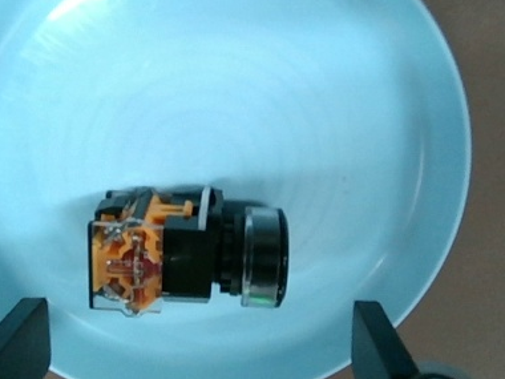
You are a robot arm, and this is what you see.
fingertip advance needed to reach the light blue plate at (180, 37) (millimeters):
22
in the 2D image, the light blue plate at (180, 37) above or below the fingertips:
above
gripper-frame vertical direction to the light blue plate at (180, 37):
up
